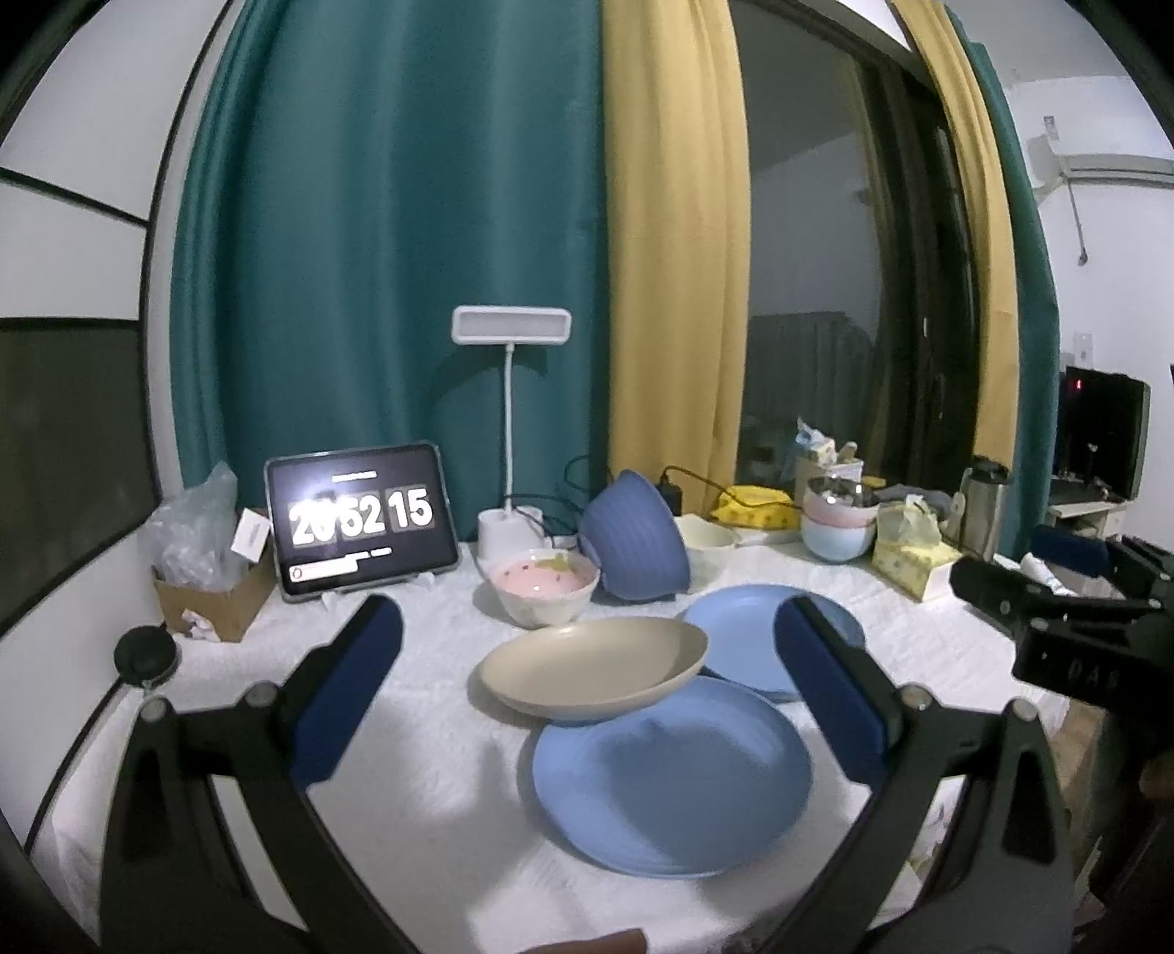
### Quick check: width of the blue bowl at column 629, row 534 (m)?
0.096

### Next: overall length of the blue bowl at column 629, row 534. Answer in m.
0.138

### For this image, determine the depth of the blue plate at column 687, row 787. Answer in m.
0.254

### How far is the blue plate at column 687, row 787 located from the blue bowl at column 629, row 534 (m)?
0.265

